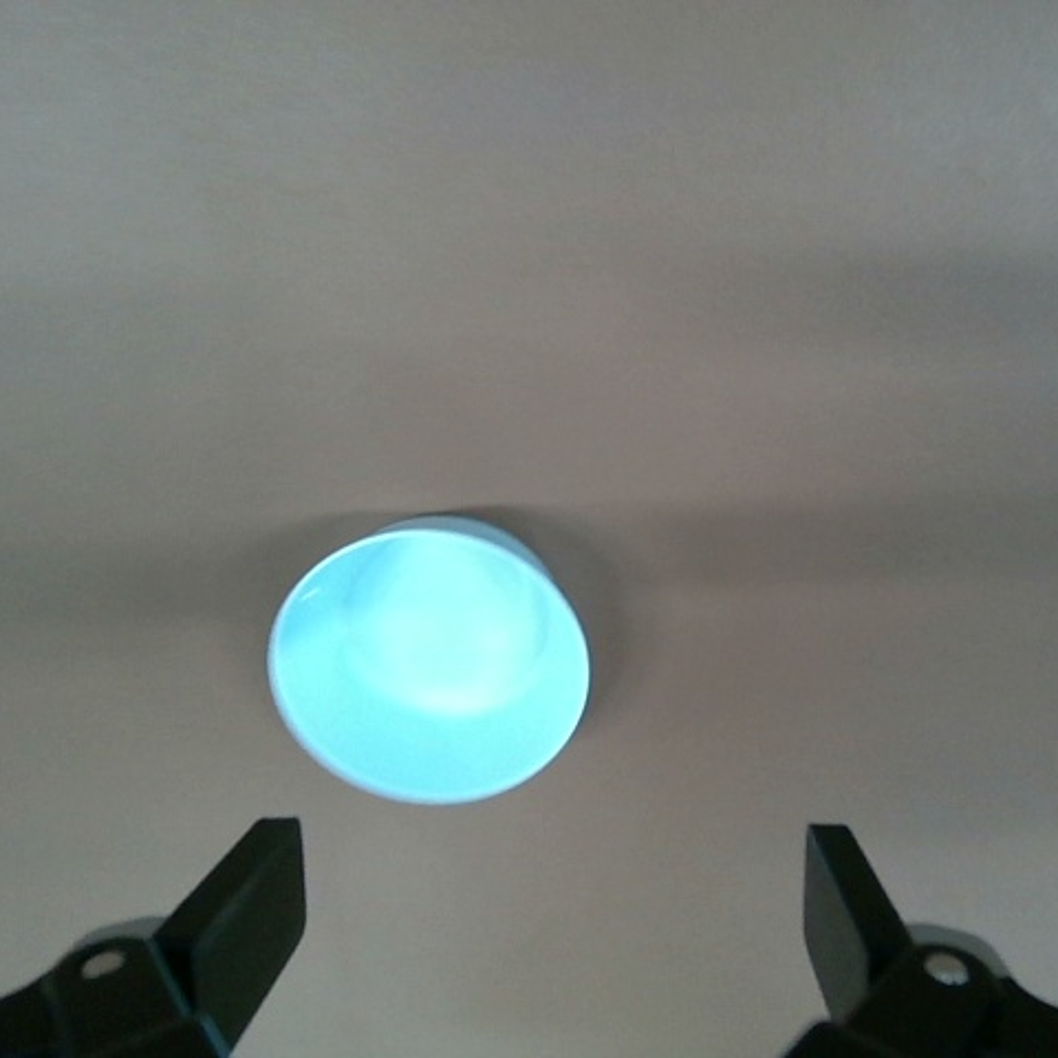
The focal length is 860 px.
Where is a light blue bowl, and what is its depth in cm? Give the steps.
Pixel: (428, 651)
Endpoints: (364, 537), (492, 794)
Apparent span = sqrt((492 - 364)^2 + (794 - 537)^2) = 287 px
True span: about 11.7 cm
Distance = focal length * true span / apparent span = 860 * 11.7 / 287 = 35.1 cm
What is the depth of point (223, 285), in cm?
30.8
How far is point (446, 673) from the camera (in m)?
0.375
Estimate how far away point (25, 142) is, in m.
0.287
